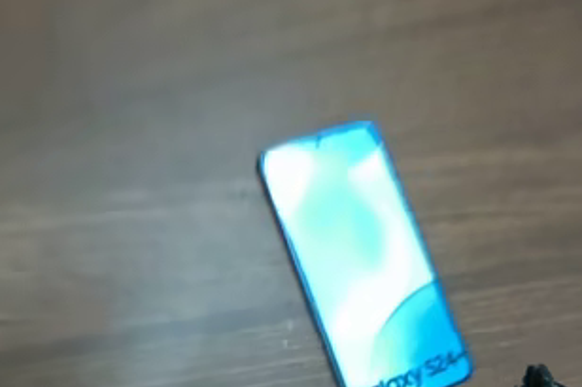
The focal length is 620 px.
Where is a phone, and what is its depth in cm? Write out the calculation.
Position in the image: (359, 253)
Opposite edges: (305, 290), (425, 244)
Span in the image = √((425 - 305)² + (290 - 244)²) = 129 px
Actual span ≈ 7.6 cm
Depth = focal length × actual span / span in the image = 620 × 7.6 / 129 = 36.5 cm
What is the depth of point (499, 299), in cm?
36.3
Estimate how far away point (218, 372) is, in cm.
32.3
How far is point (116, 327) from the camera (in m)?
0.320
